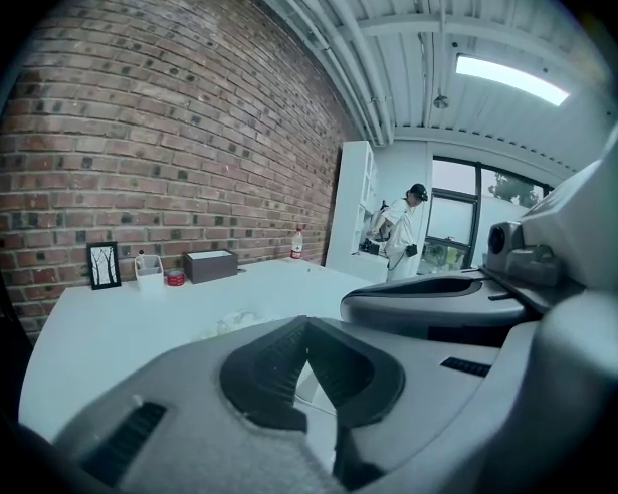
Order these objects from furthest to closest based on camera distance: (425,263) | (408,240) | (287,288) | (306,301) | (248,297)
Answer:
(425,263), (408,240), (287,288), (306,301), (248,297)

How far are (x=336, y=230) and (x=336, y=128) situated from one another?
1051mm

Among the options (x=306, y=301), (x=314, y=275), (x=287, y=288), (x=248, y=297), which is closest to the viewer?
(x=248, y=297)

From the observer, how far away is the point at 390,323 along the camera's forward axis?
0.070 m

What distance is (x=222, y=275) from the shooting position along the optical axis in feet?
1.855

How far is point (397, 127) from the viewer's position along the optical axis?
1918 mm

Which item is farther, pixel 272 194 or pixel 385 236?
pixel 385 236

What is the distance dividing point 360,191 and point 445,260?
208.1 cm

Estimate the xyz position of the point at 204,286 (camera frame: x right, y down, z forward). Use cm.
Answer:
(-37.6, 14.6, 47.6)

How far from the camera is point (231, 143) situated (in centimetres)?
56.4

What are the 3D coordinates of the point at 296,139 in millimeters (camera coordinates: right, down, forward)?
(-80, -735, 898)

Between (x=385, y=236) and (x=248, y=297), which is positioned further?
(x=385, y=236)

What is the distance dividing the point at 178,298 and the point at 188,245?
0.249 m

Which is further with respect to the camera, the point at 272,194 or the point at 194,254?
the point at 272,194

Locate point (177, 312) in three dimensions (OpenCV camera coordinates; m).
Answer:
(-0.351, 0.179, 0.312)

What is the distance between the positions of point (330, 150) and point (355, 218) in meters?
0.694

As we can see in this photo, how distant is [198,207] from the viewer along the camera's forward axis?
530 millimetres

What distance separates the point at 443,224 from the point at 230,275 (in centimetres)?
296.5

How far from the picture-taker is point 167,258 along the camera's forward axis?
1.512ft

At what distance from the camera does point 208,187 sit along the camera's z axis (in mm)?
543

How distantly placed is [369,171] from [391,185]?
40.52 inches

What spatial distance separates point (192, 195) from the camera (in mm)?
497

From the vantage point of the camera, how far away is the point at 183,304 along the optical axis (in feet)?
1.151
